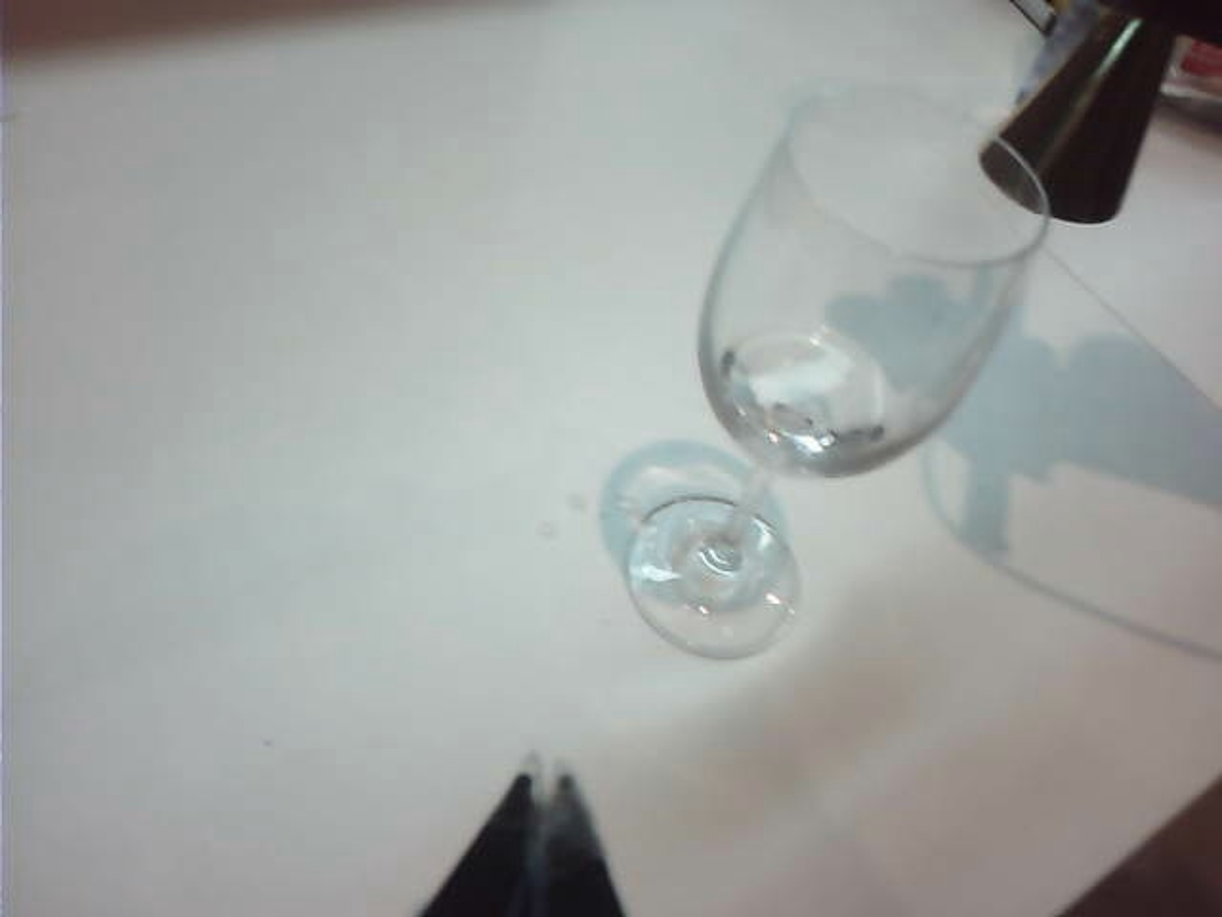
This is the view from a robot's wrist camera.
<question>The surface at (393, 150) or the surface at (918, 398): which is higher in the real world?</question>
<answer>surface at (918, 398)</answer>
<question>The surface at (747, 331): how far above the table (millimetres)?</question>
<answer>161</answer>
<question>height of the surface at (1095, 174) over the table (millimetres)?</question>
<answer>164</answer>
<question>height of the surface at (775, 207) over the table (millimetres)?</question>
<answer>192</answer>
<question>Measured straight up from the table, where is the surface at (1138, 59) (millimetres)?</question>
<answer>197</answer>
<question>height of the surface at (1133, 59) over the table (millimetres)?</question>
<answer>197</answer>
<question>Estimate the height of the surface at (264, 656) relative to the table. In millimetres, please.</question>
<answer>0</answer>
